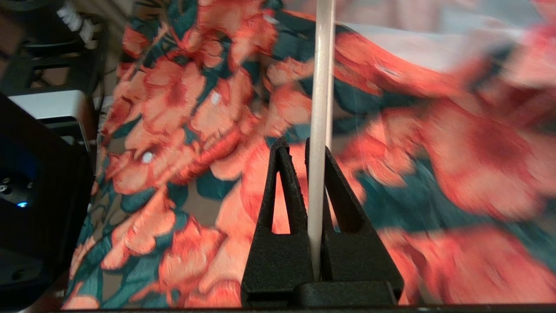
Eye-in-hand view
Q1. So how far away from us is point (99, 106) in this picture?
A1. Point (99, 106) is at a depth of 479 mm.

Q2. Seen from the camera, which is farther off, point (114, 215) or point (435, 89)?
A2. Checking point (114, 215) against point (435, 89), the farther from the camera turns out to be point (114, 215).

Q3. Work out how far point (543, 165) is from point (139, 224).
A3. Point (543, 165) and point (139, 224) sit about 312 mm from each other.

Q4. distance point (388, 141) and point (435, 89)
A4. The direct distance between point (388, 141) and point (435, 89) works out to 51 mm.

